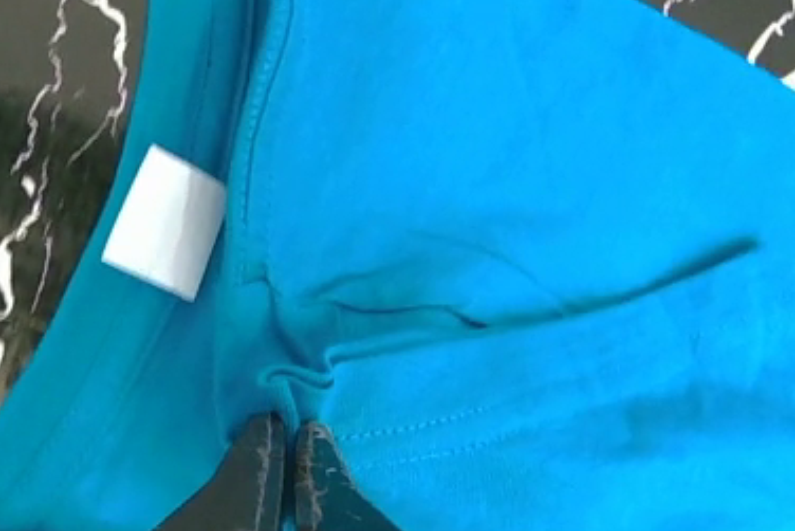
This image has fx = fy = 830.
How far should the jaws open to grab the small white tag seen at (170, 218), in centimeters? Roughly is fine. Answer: 2 cm.
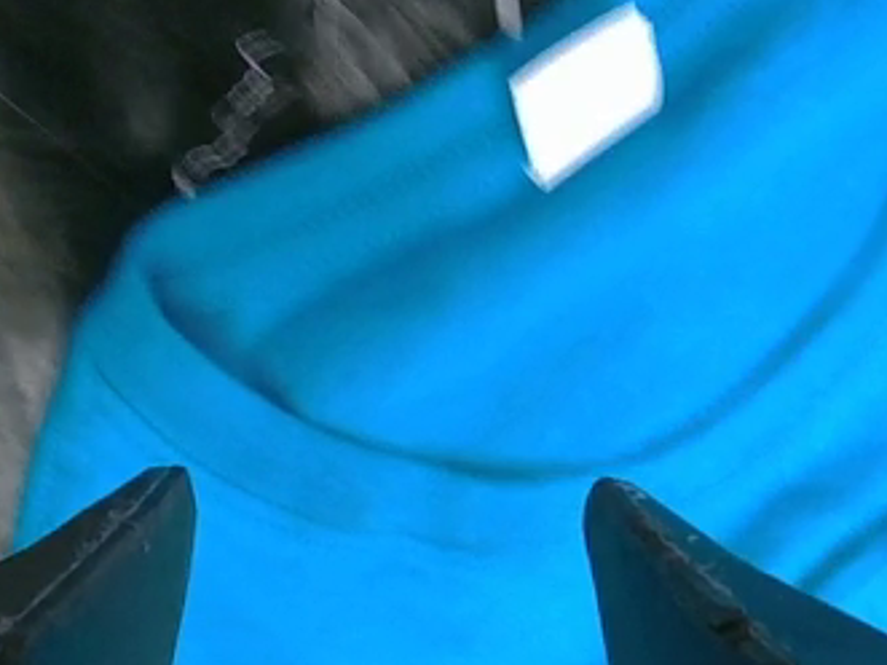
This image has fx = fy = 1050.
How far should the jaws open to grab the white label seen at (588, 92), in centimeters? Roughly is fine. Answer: 3 cm.
